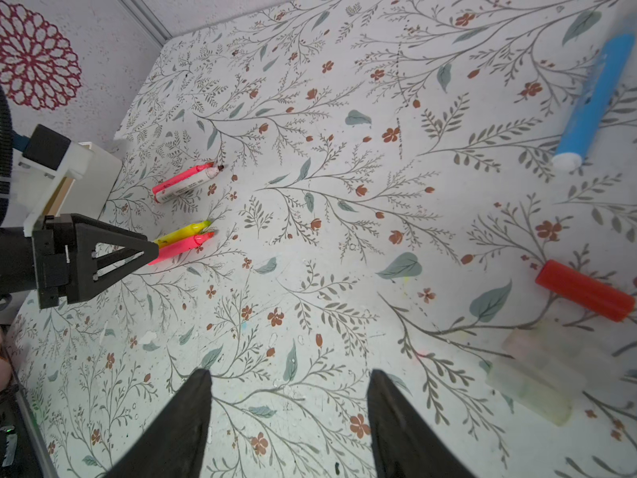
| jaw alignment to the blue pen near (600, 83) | Right by 217 millimetres, up by 90 millimetres |
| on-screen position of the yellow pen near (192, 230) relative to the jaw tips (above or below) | Above |
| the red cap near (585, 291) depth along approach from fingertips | 59 millimetres |
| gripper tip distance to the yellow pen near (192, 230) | 283 millimetres |
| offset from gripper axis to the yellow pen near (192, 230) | Left by 121 millimetres, down by 65 millimetres |
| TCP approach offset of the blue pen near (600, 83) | 143 millimetres |
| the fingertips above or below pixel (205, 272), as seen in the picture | Below |
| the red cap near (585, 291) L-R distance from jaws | Right by 171 millimetres |
